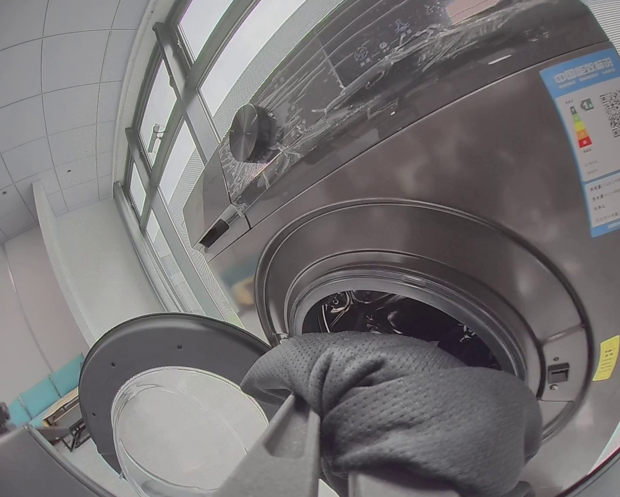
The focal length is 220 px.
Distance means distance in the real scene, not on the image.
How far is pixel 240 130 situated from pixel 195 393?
369 millimetres

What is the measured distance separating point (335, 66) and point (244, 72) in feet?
4.519

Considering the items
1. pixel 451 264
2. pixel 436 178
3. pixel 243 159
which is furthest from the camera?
pixel 243 159

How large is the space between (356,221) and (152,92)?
9.081 ft

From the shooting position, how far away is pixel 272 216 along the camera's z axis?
24.7cm

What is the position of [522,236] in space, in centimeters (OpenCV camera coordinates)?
(14.0, -0.9, 11.1)

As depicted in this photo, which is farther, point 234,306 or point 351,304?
point 351,304

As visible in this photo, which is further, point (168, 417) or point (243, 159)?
point (168, 417)

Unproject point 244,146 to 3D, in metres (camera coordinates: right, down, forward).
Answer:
(-0.066, -0.102, 0.210)

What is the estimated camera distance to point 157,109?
69.26 inches

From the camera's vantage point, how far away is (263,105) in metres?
0.197

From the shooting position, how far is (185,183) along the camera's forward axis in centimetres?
188.6

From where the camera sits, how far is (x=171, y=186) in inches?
84.45

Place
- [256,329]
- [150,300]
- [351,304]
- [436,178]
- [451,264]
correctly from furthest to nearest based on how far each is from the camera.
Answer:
[150,300] → [351,304] → [256,329] → [451,264] → [436,178]

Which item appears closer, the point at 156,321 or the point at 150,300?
the point at 156,321

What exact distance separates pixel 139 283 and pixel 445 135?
4.186m

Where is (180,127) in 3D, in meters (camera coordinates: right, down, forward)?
(-1.116, -1.028, 1.648)

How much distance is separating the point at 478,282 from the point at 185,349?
0.393 m

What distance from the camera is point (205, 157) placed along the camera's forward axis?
1344 mm

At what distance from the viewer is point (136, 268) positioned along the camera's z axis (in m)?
3.157

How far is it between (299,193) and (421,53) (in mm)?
150

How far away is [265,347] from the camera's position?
0.364 meters

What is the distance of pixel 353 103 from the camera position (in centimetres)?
14.0
